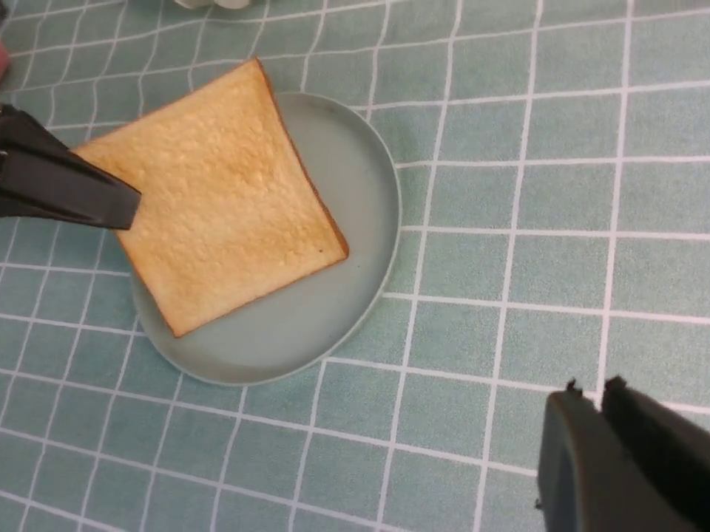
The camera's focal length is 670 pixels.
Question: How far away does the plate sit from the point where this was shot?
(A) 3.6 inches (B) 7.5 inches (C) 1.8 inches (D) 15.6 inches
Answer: D

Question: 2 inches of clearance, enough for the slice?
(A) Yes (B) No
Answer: B

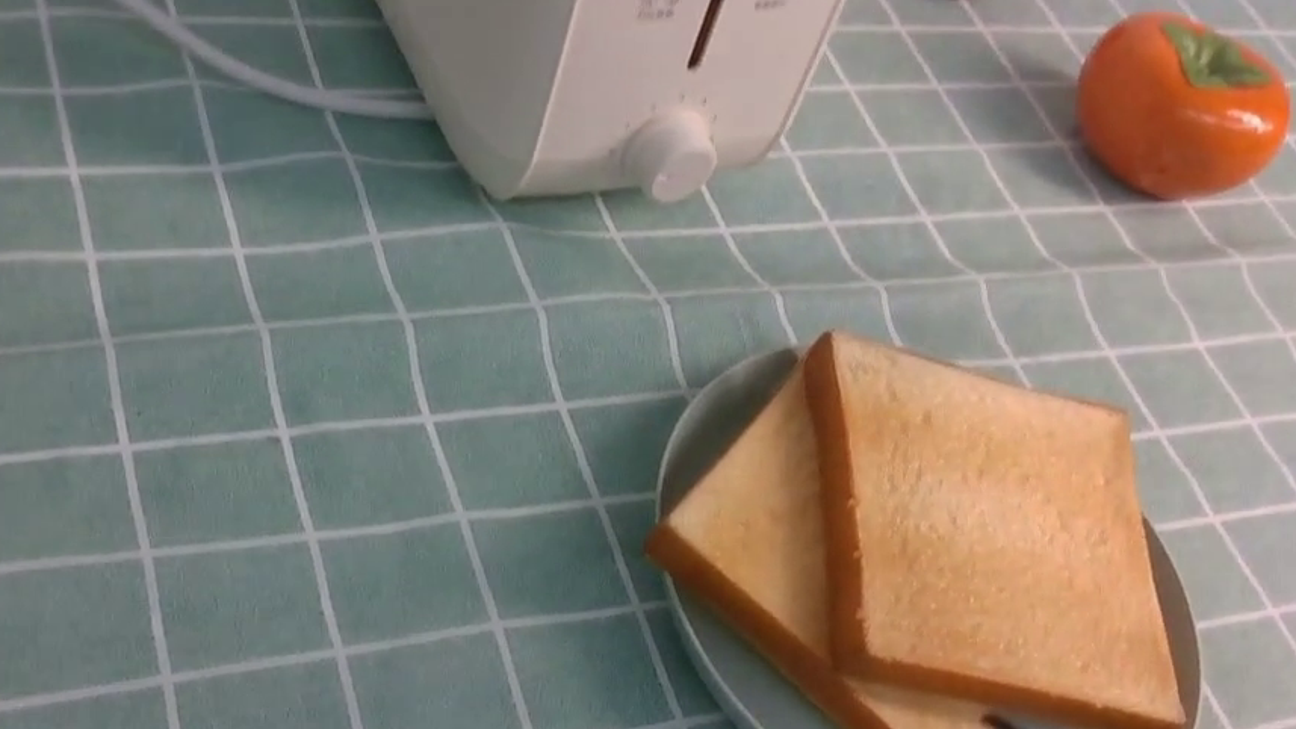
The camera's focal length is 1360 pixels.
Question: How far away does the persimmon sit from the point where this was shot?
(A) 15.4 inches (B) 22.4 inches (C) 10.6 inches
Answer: B

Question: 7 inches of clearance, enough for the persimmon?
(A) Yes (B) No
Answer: A

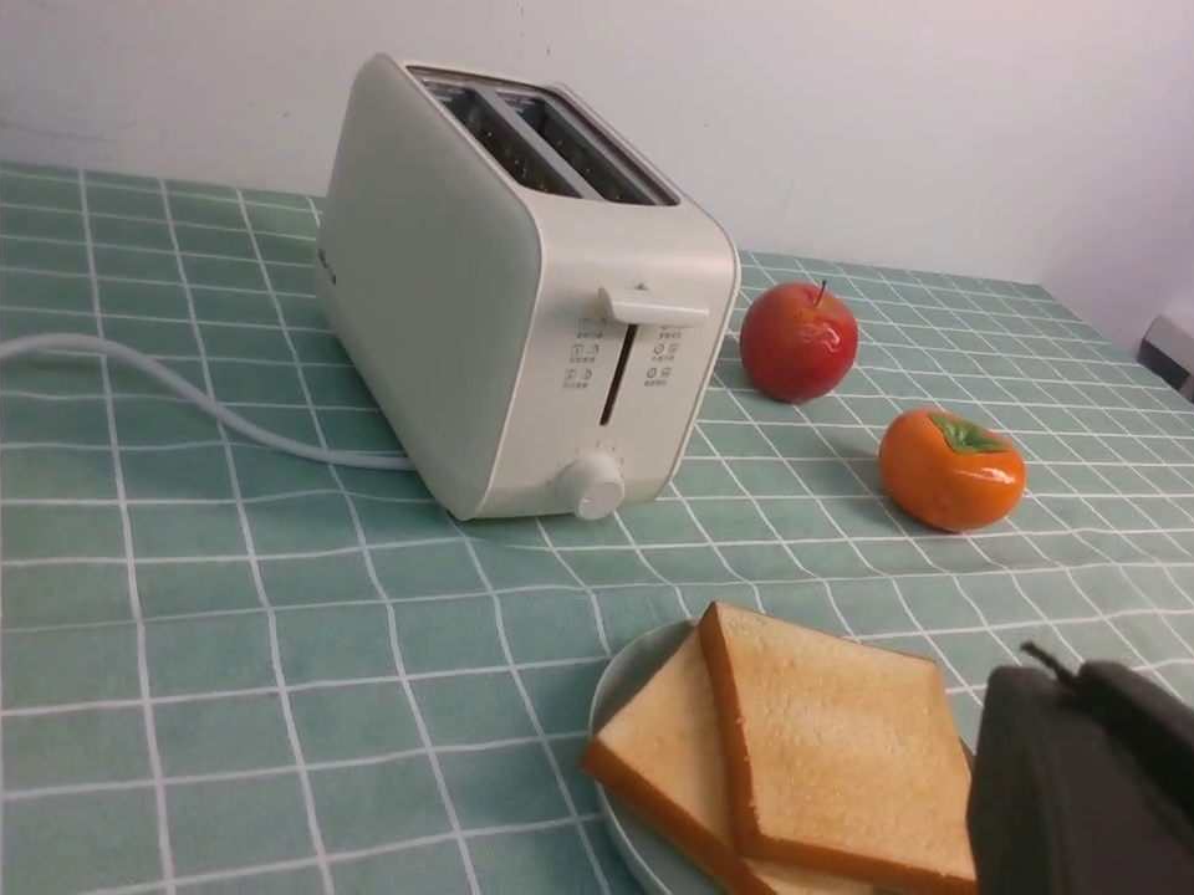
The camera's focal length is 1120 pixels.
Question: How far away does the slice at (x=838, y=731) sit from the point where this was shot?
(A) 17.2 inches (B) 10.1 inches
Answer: A

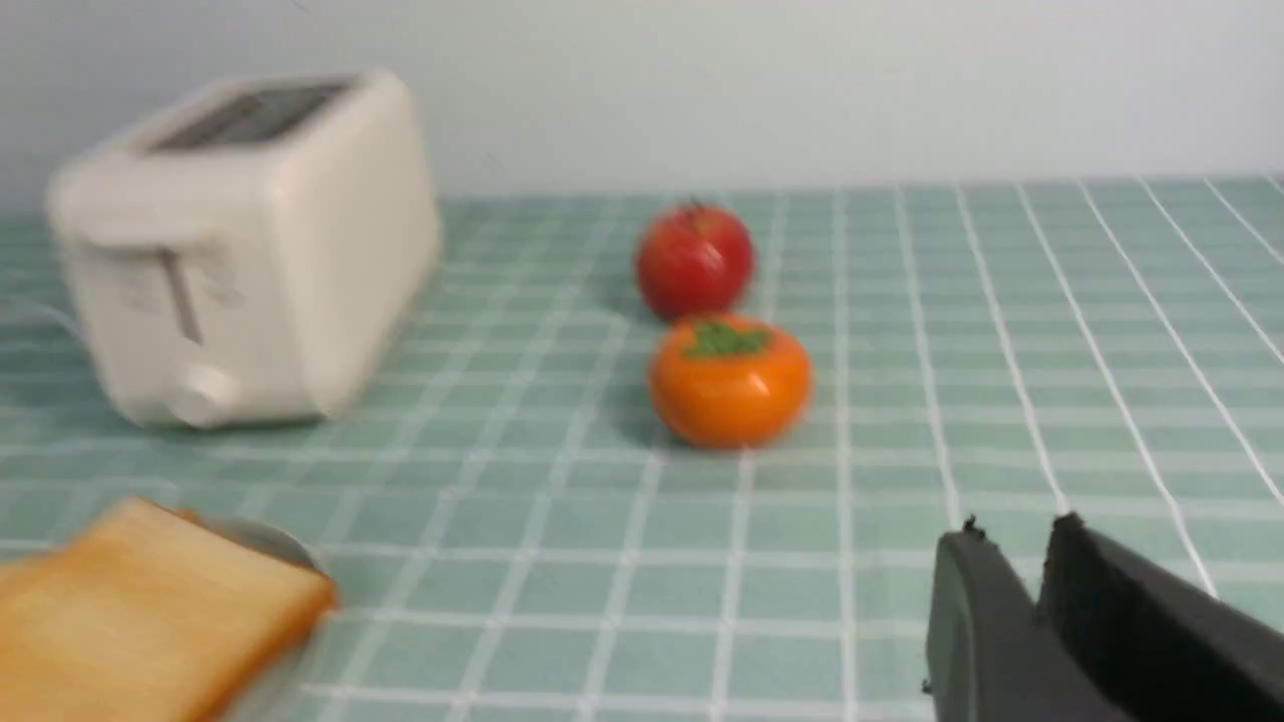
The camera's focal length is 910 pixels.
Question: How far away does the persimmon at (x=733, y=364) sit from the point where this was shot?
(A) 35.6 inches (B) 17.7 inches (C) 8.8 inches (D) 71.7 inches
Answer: B

